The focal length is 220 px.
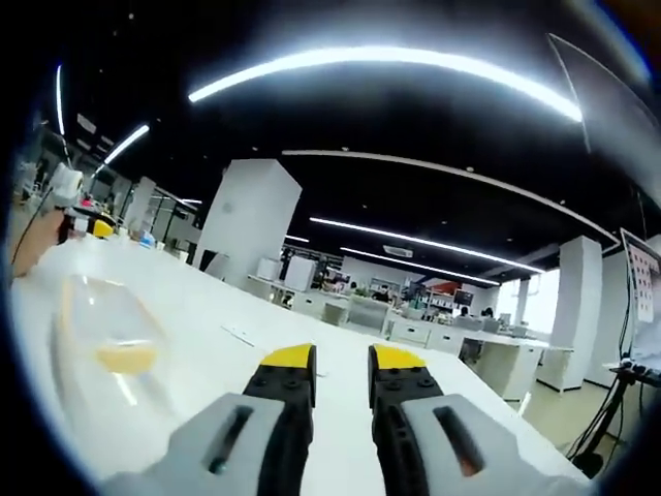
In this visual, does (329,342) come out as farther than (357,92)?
No

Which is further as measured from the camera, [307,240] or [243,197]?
[307,240]

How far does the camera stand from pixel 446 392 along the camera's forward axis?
39.9cm

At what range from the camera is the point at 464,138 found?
1835 mm

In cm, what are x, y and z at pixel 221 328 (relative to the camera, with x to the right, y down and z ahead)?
(-30.7, 19.4, 46.7)

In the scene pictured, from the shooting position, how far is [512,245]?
3.489m

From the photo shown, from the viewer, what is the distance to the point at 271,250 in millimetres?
3484

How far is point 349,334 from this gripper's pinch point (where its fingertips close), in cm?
85.4

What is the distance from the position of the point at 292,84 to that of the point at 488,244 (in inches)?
175.19

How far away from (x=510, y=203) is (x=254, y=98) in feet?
12.226

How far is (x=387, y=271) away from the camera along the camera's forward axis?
4.991m

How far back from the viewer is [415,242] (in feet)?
15.071

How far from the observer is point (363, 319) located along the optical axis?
216.2 cm

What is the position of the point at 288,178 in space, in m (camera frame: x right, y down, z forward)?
(-0.940, -1.276, 3.573)

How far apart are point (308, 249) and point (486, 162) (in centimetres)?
413.1

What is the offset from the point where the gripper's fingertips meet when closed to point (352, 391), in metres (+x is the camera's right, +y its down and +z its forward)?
(0.008, 0.210, 0.225)

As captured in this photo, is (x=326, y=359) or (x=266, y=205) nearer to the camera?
(x=326, y=359)

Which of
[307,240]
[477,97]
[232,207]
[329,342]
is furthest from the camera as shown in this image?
[307,240]

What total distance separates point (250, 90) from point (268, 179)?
145.5 cm

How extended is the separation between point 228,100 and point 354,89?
5.354ft

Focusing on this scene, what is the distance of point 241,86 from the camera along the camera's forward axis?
176.7cm

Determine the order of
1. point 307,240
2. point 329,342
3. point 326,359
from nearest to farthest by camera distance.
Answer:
1. point 326,359
2. point 329,342
3. point 307,240

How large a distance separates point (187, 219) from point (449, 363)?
529.5 cm

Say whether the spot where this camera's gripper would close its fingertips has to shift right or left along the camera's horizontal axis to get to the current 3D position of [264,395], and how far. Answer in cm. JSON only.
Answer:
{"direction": "left", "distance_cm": 4.0}

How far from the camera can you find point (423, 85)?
1.412 metres

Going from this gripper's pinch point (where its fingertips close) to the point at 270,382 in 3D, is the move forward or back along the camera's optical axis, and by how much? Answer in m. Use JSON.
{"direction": "back", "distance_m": 0.056}

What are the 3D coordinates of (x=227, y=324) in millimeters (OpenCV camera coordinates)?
(-311, 199, 508)
